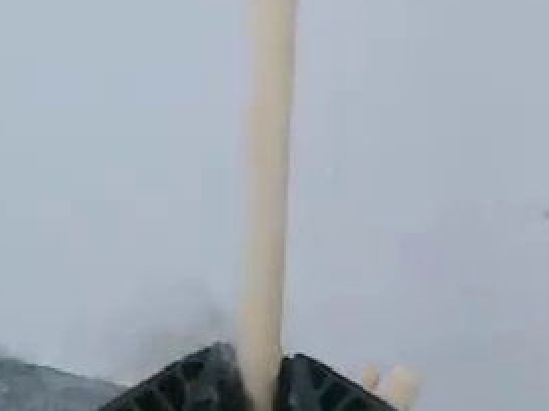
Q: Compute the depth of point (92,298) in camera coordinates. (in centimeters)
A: 42
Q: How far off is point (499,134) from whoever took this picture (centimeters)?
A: 36
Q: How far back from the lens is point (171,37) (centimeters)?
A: 35
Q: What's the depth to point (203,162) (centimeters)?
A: 38
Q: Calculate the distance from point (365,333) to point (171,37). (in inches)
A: 6
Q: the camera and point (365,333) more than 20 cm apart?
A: Yes.
